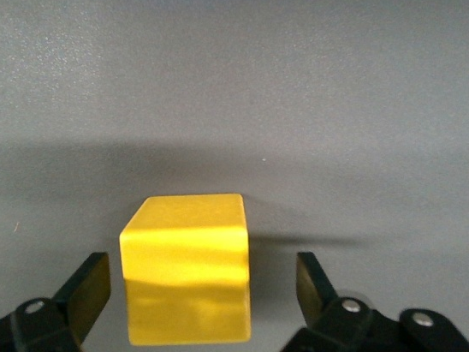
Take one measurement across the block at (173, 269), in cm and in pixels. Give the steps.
Physical size ≈ 4.8 cm
Edge pixels: (122, 272), (249, 267)
Size in pixels = √((249 - 122)² + (272 - 267)²) = 127 px
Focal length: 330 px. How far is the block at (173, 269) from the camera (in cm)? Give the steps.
Depth = focal length × physical size / size in pixels = 330 × 4.8 / 127 = 12.5 cm
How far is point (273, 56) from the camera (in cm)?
16.5
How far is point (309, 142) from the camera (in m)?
0.170
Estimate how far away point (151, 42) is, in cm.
16.4
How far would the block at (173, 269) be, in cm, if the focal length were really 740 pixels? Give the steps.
Depth = focal length × physical size / size in pixels = 740 × 4.8 / 127 = 28.0 cm
